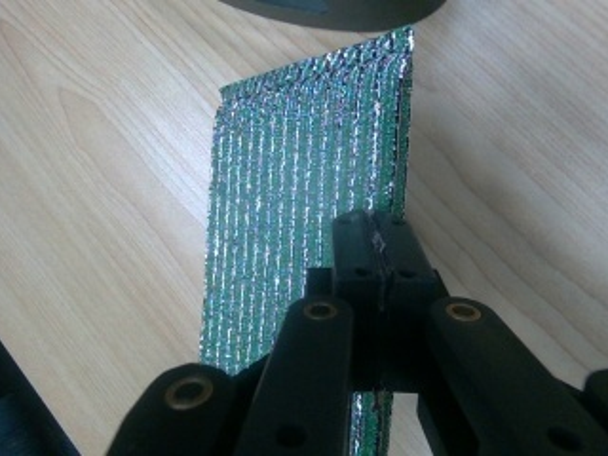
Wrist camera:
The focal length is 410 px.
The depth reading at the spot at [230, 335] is 17.6 centimeters.
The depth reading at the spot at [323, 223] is 14.1 centimeters.
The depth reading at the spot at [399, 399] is 17.6 centimeters.
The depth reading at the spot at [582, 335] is 15.6 centimeters.
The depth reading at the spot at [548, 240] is 15.9 centimeters.
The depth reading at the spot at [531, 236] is 16.1 centimeters.
